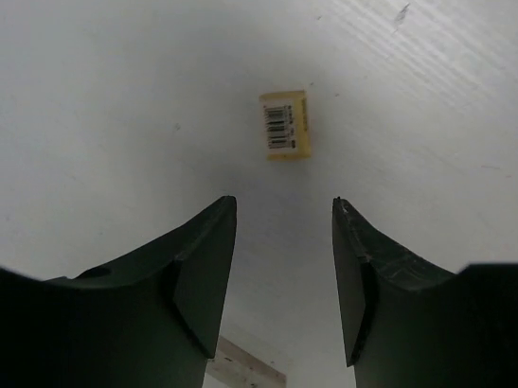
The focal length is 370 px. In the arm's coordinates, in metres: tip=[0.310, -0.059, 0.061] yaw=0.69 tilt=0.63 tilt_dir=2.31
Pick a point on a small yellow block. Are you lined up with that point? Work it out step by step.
Small yellow block: pixel (284, 124)
Spot straight below the gripper: (289, 171)
Error right in the image ≈ -0.002 m
Error up in the image ≈ 0.028 m
Image right, in the arm's axes = (cos(yaw), sin(yaw)) = (cos(0.69), sin(0.69)) = (0.771, 0.637)
Image up, in the arm's axes = (-sin(yaw), cos(yaw)) = (-0.637, 0.771)
Move = error right × image right + error up × image up = -0.002 × (0.771, 0.637) + 0.028 × (-0.637, 0.771) = (-0.019, 0.020) m
Goal = tip + move = (0.310, -0.059) + (-0.019, 0.020) = (0.291, -0.039) m
Distance to move = √((-0.019)² + 0.020²) = 0.028 m
Lined up (within 0.02 m)? 0.028 ≥ 0.02, so no
